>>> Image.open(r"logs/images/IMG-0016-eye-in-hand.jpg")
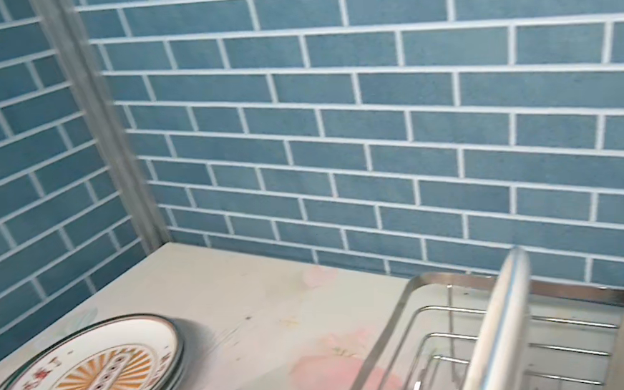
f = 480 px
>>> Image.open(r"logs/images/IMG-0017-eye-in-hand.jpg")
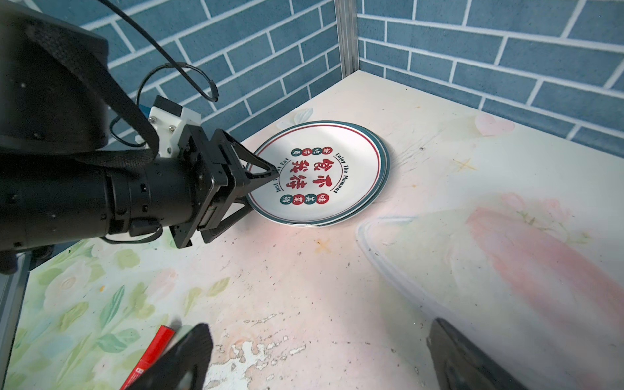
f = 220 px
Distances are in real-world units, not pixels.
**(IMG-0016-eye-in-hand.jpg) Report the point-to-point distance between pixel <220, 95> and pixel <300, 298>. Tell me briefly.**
Close to 283 mm.

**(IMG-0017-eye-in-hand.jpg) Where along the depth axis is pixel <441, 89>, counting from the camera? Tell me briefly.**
432 mm or so.

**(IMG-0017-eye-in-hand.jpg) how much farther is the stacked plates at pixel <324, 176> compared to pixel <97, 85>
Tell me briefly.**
Roughly 211 mm.

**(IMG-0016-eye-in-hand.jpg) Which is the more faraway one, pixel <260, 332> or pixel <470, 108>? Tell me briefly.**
Pixel <260, 332>, I'd say.

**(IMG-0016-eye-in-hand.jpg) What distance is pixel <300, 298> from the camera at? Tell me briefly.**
Somewhere near 668 mm.

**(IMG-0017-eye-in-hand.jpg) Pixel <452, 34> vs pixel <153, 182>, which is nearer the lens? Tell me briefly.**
Pixel <153, 182>, it seems.

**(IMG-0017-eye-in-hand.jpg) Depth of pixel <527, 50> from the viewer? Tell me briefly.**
About 304 mm from the camera.

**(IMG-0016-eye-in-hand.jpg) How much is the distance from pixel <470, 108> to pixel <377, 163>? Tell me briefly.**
Around 148 mm, point to point.

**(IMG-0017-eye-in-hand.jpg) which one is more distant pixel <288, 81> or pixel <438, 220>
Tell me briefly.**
Pixel <288, 81>, by depth.

